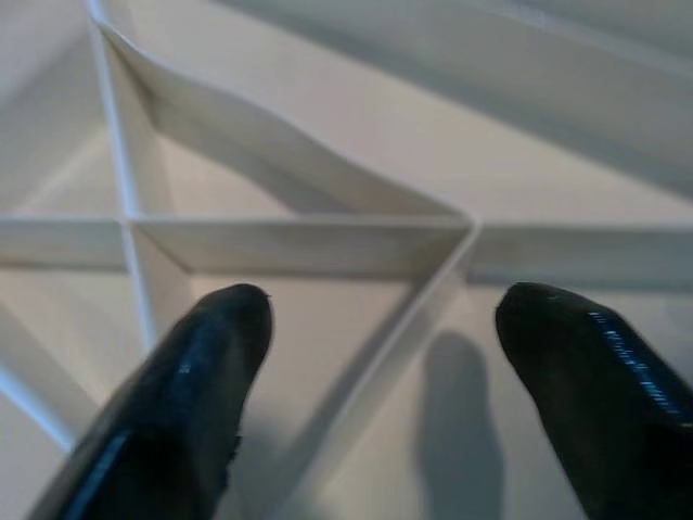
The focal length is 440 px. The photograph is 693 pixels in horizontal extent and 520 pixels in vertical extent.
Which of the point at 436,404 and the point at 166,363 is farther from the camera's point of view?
the point at 436,404

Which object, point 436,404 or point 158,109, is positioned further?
point 158,109

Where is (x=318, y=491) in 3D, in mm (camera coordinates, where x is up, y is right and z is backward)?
(-56, -7, -107)

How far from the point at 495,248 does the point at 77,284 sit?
5.35 inches

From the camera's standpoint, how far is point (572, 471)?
2.97 inches

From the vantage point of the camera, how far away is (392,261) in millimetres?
122

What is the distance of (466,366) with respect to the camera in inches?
4.54

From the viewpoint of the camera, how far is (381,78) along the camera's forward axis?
170 mm

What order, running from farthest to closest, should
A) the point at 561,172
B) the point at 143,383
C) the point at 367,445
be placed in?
the point at 561,172, the point at 367,445, the point at 143,383

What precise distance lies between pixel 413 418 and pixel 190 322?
0.212ft

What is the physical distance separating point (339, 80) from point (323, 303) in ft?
0.307

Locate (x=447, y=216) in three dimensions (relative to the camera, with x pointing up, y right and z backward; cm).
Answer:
(1.1, 2.5, -10.9)

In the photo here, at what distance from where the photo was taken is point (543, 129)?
0.489 ft

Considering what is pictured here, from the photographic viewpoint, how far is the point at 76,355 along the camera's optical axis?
14.0 centimetres

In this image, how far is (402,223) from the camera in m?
0.107

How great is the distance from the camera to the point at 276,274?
0.139 m

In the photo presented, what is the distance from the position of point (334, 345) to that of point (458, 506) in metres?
0.049

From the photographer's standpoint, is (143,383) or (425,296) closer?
(143,383)

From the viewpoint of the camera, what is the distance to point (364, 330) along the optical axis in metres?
0.123

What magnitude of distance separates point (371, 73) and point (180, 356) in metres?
0.142

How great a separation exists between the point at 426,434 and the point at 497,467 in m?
0.018

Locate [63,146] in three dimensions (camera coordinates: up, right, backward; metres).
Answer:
(0.045, -0.112, -0.175)

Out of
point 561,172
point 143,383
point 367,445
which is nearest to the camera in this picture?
point 143,383
